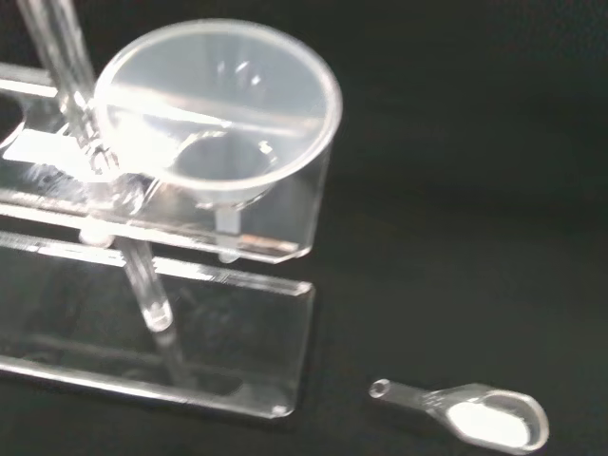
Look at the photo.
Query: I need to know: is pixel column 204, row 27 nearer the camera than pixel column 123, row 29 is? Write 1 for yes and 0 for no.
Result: 1
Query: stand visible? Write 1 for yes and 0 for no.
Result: 1
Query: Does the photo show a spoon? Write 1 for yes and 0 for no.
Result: 1
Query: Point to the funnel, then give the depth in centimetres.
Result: column 218, row 109, 27 centimetres
